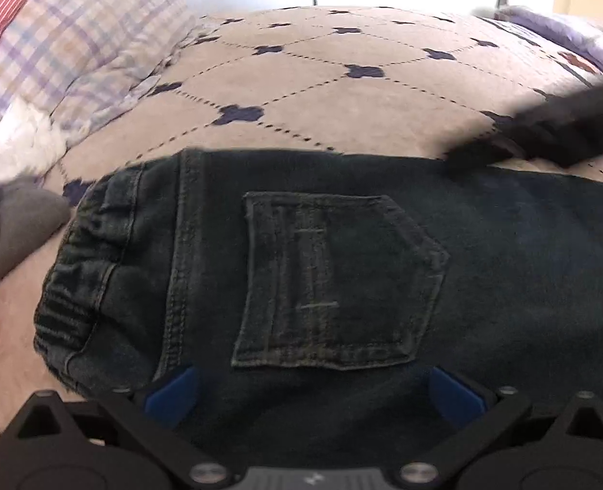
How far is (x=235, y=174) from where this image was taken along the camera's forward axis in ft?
0.693

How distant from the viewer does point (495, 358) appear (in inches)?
5.89

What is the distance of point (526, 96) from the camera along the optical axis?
431mm

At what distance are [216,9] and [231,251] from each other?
166.8 cm

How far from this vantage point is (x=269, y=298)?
0.176m

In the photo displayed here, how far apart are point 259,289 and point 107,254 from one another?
0.269 feet

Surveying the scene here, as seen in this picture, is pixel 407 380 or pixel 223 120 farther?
pixel 223 120

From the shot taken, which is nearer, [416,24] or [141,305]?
[141,305]

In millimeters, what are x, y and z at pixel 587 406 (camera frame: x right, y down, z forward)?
(74, 40, 64)

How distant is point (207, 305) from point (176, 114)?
34.1cm

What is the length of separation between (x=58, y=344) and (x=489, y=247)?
24.0cm

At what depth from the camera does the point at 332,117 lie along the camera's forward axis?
0.369 meters

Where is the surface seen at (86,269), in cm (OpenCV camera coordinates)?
(-10.6, 1.0, 15.5)

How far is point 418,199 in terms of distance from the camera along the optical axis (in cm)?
21.7

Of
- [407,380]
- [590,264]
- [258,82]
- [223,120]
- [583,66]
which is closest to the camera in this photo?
[407,380]

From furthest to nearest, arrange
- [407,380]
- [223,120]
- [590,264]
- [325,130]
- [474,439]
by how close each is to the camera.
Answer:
1. [223,120]
2. [325,130]
3. [590,264]
4. [407,380]
5. [474,439]

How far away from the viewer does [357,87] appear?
429 millimetres

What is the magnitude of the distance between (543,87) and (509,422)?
620 mm

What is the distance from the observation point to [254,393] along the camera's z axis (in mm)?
145

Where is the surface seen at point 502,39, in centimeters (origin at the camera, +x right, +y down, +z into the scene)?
(48.6, -52.7, 68.4)

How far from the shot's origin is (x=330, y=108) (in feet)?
1.264

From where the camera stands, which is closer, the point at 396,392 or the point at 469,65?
the point at 396,392

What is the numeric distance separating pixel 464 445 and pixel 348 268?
13.0cm
